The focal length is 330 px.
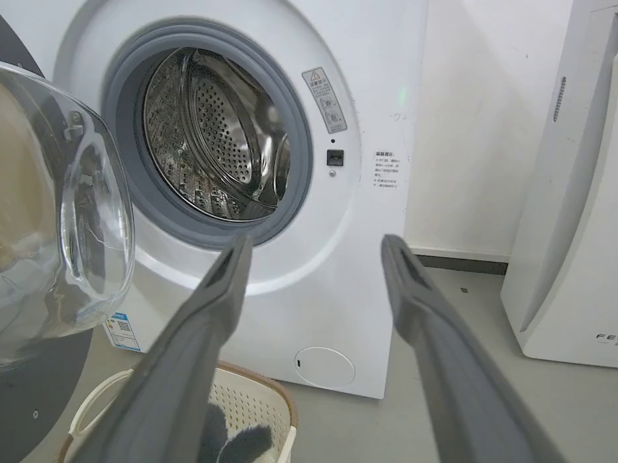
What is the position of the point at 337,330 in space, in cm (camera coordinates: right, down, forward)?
(4.9, 16.8, 55.6)

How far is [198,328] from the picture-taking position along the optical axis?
7.7 cm

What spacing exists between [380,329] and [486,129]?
0.606 m

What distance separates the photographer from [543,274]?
2.104 feet

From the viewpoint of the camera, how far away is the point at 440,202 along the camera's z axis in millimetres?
926

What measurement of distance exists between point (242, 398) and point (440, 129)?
30.35 inches

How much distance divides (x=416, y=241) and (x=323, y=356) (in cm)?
54.2

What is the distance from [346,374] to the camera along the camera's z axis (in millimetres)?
605

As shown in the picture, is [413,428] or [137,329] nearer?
[413,428]

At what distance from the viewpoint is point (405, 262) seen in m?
0.098

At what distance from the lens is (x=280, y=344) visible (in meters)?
0.607

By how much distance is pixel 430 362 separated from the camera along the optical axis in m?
0.075

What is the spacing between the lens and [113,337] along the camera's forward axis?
72.9 cm

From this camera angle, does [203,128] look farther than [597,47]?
Yes

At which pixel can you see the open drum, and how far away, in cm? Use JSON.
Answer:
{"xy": [212, 137], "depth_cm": 86.5}

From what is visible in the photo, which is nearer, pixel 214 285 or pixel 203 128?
pixel 214 285

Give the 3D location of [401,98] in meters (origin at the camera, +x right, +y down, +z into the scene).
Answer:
(0.105, -0.152, 0.367)

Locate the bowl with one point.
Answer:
[0, 208]

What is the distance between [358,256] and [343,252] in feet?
0.075
